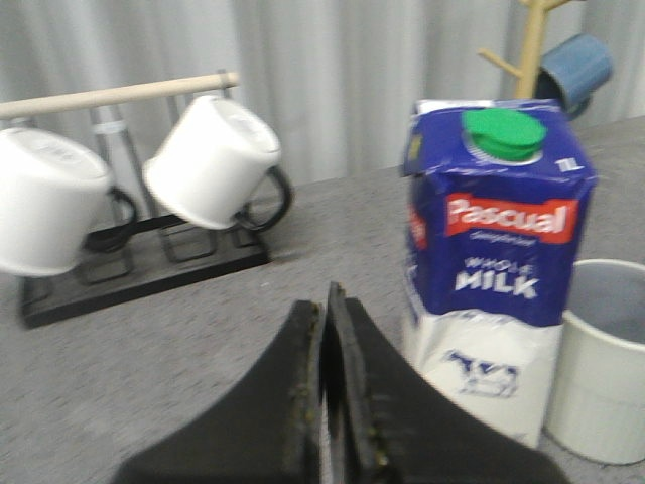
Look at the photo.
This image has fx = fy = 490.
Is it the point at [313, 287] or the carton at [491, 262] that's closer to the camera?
carton at [491, 262]

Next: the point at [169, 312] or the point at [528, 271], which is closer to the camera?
point at [528, 271]

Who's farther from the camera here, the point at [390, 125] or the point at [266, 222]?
point at [390, 125]

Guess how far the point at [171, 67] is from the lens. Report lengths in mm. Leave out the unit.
572

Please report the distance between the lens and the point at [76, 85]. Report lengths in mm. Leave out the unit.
547

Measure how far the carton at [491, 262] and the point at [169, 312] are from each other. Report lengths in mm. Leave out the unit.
310

